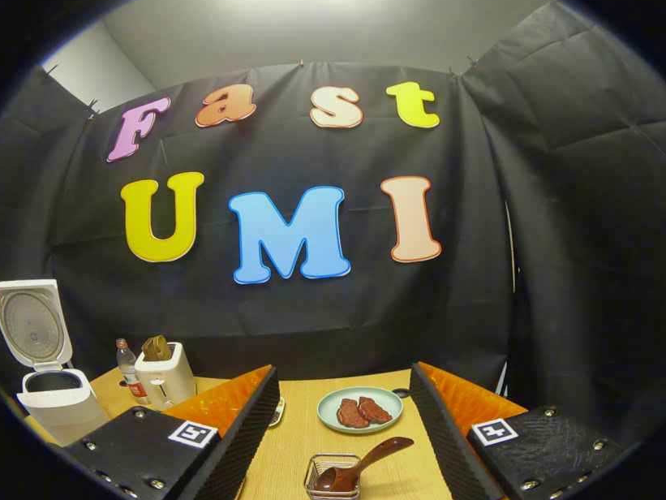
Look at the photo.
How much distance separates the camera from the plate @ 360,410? approx. 48.1 centimeters
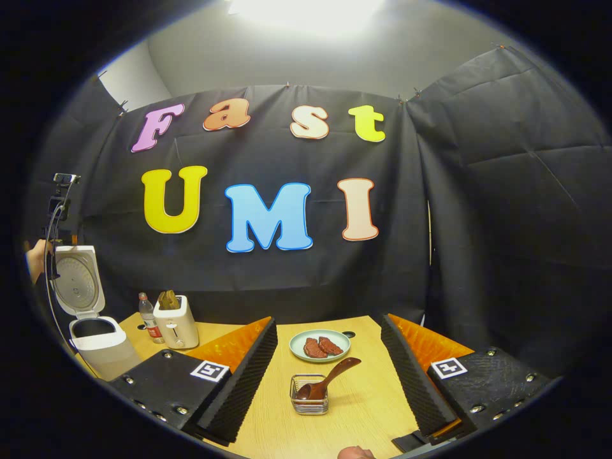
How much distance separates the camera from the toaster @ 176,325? approx. 49.2 centimeters
